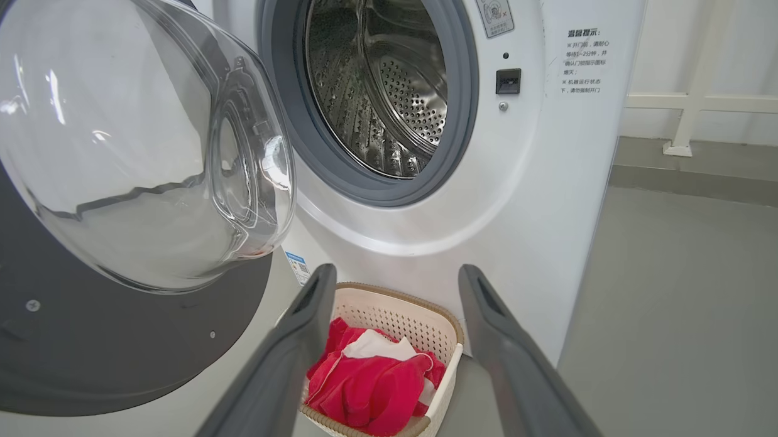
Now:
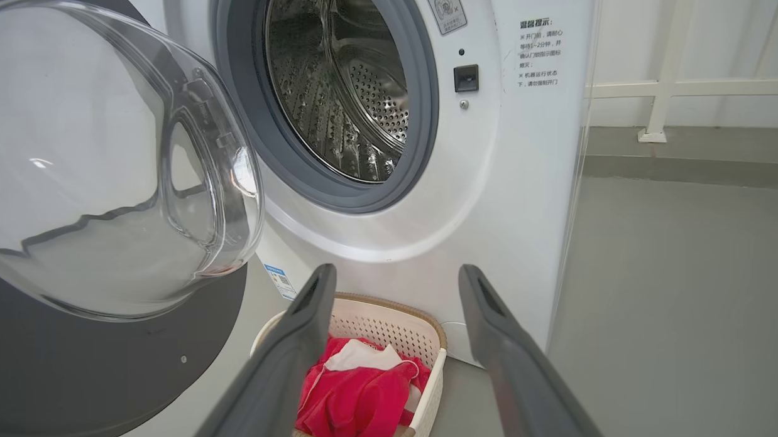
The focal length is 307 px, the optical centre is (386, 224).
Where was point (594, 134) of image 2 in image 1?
[621, 144]
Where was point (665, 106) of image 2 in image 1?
[693, 120]
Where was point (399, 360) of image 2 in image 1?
[414, 353]
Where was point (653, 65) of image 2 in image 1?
[683, 78]
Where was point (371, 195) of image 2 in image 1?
[399, 190]
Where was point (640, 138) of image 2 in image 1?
[665, 150]
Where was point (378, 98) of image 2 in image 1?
[406, 95]
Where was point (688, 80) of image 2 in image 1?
[718, 95]
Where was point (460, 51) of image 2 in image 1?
[505, 55]
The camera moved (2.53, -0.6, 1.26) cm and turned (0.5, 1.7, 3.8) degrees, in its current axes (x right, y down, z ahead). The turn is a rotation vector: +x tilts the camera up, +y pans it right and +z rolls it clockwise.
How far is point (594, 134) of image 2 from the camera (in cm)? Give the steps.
Same point in image 1: (621, 144)
Lens distortion: small
Without the rotation = (621, 144) rotated by (-0.5, -1.7, -3.8) degrees = (601, 134)
Disparity in x = 601 - 594 = 7 px, too small to triangulate
Depth by eye ≈ 104.2 cm
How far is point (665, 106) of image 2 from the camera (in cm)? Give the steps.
Same point in image 1: (693, 120)
Lens distortion: too large to triangulate
Depth by eye ≈ 88.8 cm
